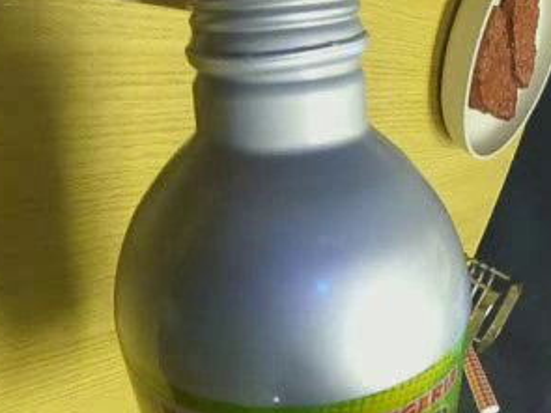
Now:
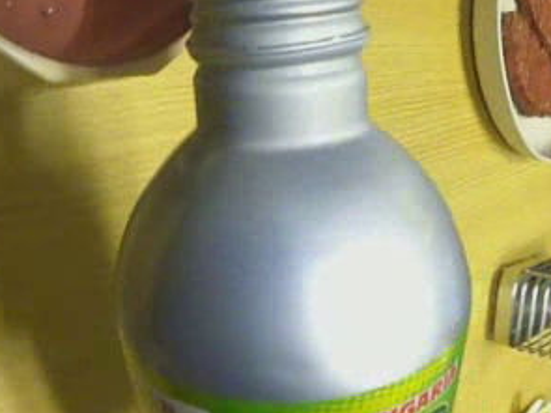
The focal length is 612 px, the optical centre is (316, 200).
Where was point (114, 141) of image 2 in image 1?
[93, 35]
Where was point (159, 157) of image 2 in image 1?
[125, 66]
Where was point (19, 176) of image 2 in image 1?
out of view
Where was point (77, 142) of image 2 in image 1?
[52, 27]
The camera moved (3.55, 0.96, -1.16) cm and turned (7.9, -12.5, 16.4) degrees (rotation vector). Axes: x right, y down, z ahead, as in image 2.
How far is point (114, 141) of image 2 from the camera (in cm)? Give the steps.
Match in image 1: (93, 35)
Lens distortion: too large to triangulate
Depth by eye ≈ 25.5 cm
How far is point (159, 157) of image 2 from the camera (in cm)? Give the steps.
Match in image 1: (125, 66)
Lens distortion: too large to triangulate
Depth by eye ≈ 26.9 cm
